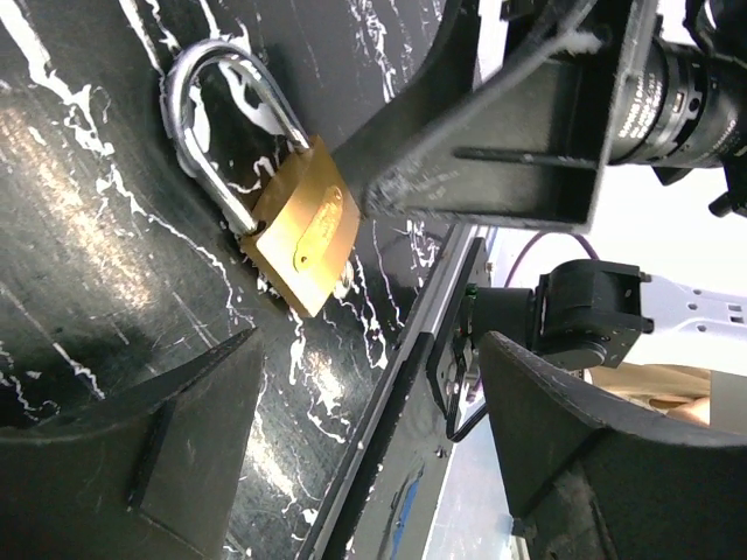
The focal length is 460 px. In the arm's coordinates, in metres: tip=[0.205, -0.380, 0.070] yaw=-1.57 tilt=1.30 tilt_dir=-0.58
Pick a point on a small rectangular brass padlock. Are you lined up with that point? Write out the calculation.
Small rectangular brass padlock: at (299, 232)
Spot straight below the gripper: (229, 337)
Gap right in the picture ≈ 0.021 m
Gap up in the picture ≈ 0.044 m
Picture right, in the arm's axes = (cos(yaw), sin(yaw)) = (cos(-1.57), sin(-1.57)) = (0.001, -1.000)
Picture up, in the arm's axes = (-sin(yaw), cos(yaw)) = (1.000, 0.001)
Move = gap right × picture right + gap up × picture up = 0.021 × (0.001, -1.000) + 0.044 × (1.000, 0.001) = (0.044, -0.021) m
Goal = tip + move = (0.205, -0.380) + (0.044, -0.021) = (0.249, -0.401) m
Length of the move = √(0.044² + (-0.021)²) = 0.049 m
Lined up (within 0.02 m)? 0.049 ≥ 0.02, so no
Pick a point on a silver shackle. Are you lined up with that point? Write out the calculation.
Silver shackle: at (211, 51)
Spot straight below the gripper: (229, 337)
Gap right in the picture ≈ -0.026 m
Gap up in the picture ≈ 0.099 m
Picture right, in the arm's axes = (cos(yaw), sin(yaw)) = (cos(-1.57), sin(-1.57)) = (0.001, -1.000)
Picture up, in the arm's axes = (-sin(yaw), cos(yaw)) = (1.000, 0.001)
Move = gap right × picture right + gap up × picture up = -0.026 × (0.001, -1.000) + 0.099 × (1.000, 0.001) = (0.099, 0.026) m
Goal = tip + move = (0.205, -0.380) + (0.099, 0.026) = (0.304, -0.354) m
Length of the move = √(0.099² + 0.026²) = 0.102 m
Lined up (within 0.02 m)? 0.102 ≥ 0.02, so no
